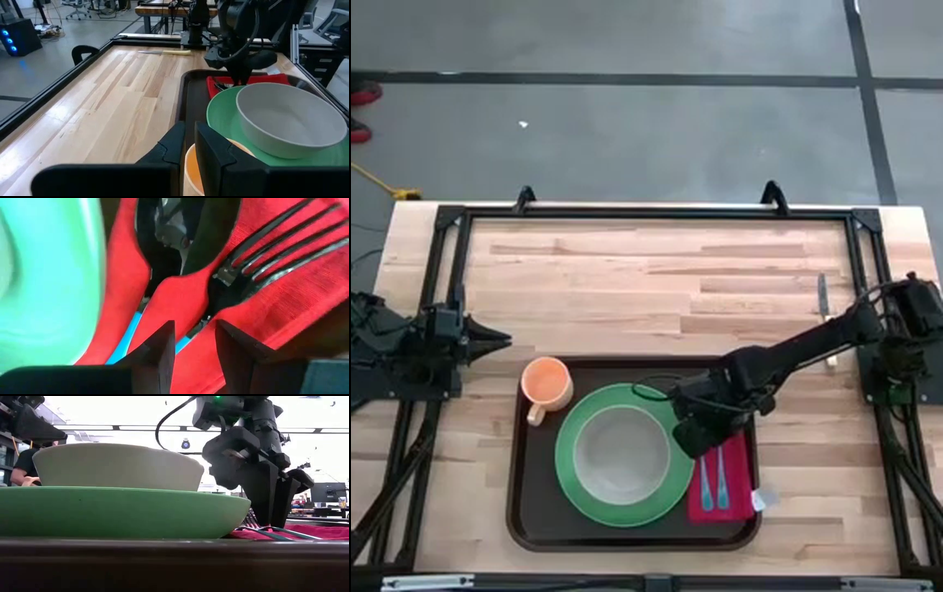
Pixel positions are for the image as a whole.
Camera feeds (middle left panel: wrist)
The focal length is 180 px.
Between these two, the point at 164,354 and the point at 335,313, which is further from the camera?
the point at 335,313

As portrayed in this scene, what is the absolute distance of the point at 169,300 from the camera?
0.11 meters

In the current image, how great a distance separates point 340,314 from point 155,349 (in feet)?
0.30

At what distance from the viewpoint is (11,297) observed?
0.13 meters

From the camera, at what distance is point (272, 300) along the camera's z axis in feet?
0.31

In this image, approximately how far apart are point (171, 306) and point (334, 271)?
0.08 m

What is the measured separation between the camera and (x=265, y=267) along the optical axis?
0.279 feet

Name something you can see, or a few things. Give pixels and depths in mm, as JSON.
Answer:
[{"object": "spoon", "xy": [163, 230], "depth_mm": 85}, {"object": "fork", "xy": [256, 258], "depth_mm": 84}]

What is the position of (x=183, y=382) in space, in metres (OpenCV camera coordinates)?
(0.004, 0.070, 0.145)

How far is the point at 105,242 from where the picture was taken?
3.75 inches

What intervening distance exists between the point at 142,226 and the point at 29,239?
0.237ft

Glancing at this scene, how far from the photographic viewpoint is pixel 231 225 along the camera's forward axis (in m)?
0.08

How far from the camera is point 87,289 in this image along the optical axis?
0.376ft

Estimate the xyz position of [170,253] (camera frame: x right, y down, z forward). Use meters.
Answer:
(-0.004, -0.022, 0.091)

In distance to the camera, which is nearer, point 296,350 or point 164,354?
point 164,354

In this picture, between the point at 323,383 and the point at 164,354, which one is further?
the point at 164,354

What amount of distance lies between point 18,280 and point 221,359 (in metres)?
0.15

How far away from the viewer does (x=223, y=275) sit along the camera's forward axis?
9.1 centimetres
